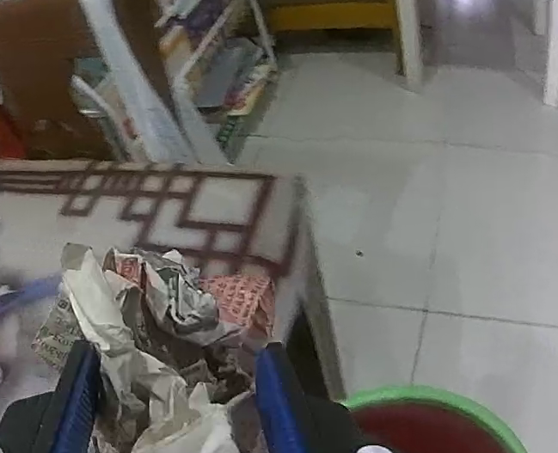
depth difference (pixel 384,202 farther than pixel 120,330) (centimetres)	134.6
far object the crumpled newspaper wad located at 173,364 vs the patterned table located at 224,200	patterned table
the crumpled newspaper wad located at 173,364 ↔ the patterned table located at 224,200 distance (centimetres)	36.3
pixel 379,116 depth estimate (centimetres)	170.9
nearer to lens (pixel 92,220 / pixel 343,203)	pixel 92,220
